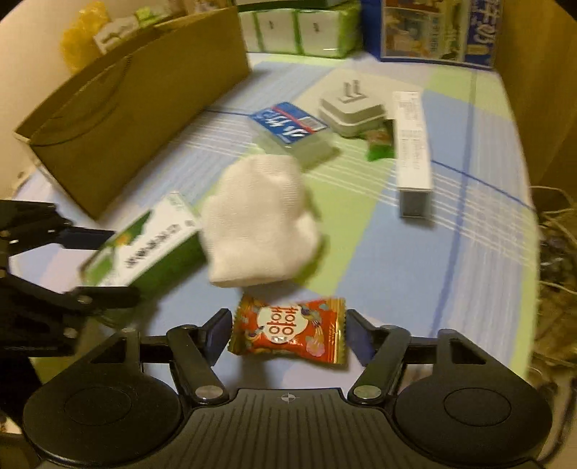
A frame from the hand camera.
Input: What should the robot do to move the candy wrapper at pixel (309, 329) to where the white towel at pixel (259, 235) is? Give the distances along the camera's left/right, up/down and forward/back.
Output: 2.9 centimeters to the left / 5.1 centimeters up / 3.5 centimeters forward
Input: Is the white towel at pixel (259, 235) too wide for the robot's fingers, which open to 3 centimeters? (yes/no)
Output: yes
